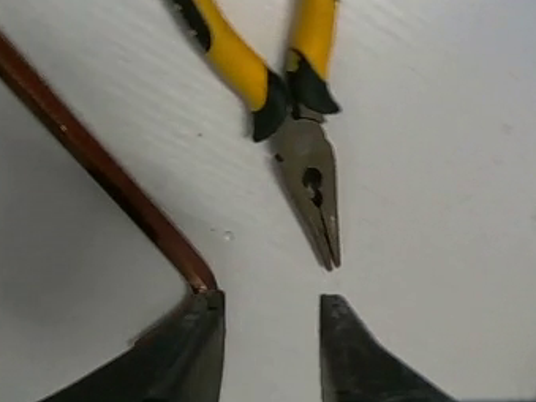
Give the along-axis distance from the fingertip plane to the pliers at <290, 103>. 9.6cm from the fingertips.
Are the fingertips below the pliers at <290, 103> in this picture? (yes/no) Yes.
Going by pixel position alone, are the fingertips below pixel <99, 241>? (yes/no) Yes.
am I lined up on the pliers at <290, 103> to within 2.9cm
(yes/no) Yes.
